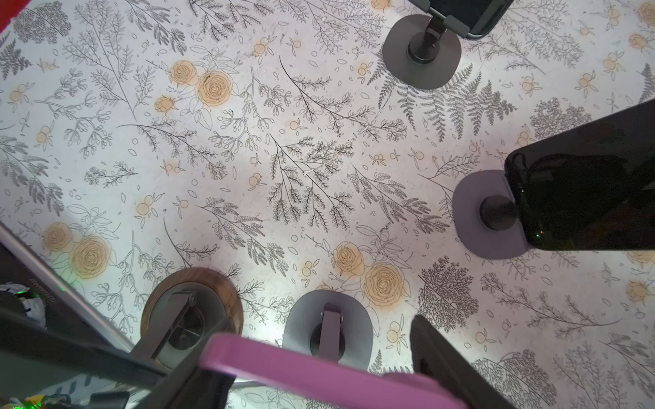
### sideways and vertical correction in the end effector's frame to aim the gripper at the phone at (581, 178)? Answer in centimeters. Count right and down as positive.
16.2, -3.5

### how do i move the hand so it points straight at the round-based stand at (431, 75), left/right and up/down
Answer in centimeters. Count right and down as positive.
11.6, -9.0

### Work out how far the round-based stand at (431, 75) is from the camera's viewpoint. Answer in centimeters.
25.2

